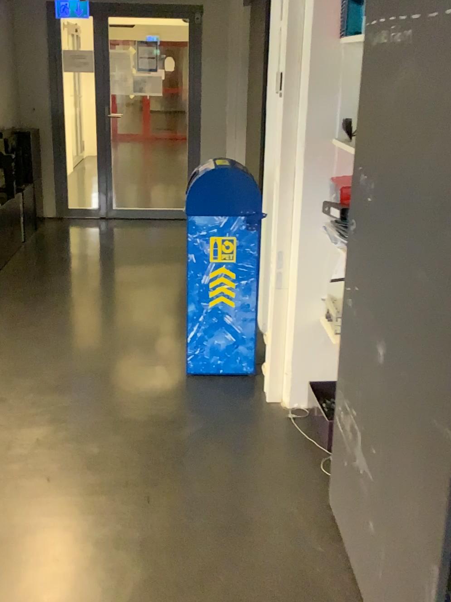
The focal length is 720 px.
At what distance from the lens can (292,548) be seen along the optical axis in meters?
2.45

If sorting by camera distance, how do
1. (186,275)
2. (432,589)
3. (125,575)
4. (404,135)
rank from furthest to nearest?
(186,275)
(125,575)
(404,135)
(432,589)

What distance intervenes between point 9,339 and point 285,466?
1917 millimetres

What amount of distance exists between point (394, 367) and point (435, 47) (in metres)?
0.79

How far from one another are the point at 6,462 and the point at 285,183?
1.67 meters

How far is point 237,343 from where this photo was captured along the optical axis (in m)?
3.67

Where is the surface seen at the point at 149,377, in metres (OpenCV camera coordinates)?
(-0.39, 0.39, 3.71)

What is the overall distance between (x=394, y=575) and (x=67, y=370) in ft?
7.45

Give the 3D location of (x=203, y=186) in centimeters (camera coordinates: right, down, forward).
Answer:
(-11, -55, 347)

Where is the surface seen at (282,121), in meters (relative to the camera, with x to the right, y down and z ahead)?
(0.28, -0.87, 3.48)

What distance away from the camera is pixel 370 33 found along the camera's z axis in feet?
6.82

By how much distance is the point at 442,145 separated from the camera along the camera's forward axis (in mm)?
1529

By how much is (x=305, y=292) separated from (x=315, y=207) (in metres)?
0.39

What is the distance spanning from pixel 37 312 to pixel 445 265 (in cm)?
341

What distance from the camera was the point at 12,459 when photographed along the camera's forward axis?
2903 mm

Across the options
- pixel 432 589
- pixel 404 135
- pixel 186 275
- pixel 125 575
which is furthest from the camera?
pixel 186 275

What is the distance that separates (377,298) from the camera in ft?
6.75

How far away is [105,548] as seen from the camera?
242cm

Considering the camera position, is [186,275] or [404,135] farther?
[186,275]

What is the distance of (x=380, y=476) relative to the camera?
1992 mm

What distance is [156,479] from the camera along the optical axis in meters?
2.82

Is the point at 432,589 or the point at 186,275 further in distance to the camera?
the point at 186,275
